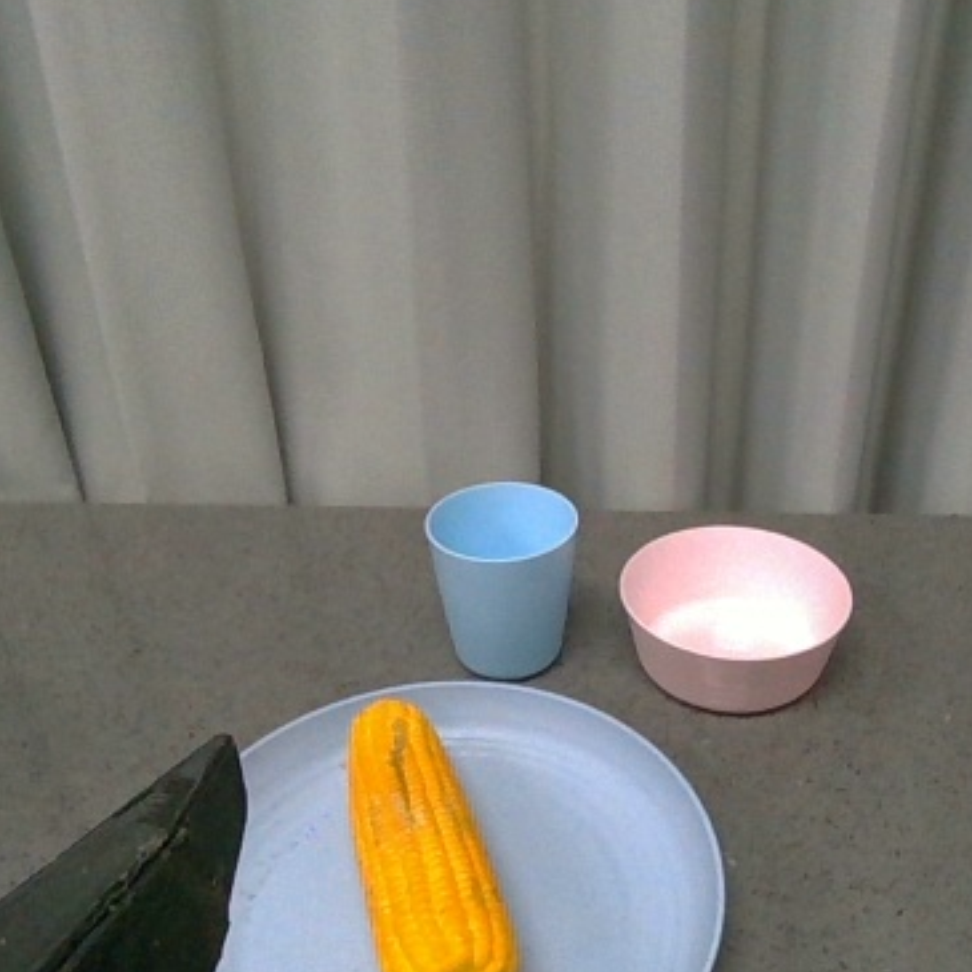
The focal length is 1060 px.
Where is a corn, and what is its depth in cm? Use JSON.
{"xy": [432, 898], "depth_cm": 37.1}
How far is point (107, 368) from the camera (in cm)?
68.6
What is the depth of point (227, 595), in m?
0.632
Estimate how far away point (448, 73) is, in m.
0.573
